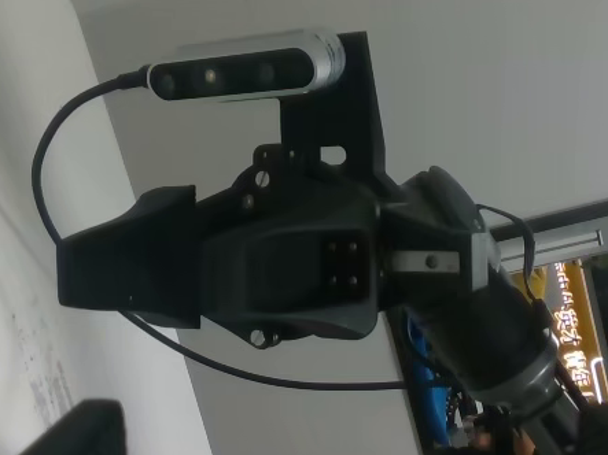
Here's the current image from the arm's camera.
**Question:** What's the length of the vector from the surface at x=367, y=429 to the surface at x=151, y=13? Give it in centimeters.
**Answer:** About 46.6 centimeters.

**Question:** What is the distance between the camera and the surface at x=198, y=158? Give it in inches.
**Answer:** Looks like 32.2 inches.

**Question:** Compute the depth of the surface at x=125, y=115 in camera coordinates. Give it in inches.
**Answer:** I'd estimate 32.0 inches.

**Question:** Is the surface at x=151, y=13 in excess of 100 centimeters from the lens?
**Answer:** No

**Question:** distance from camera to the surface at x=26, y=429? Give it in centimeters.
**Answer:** Maybe 50.1 centimeters.

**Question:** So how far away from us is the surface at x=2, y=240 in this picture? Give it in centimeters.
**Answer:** 51.8 centimeters or so.

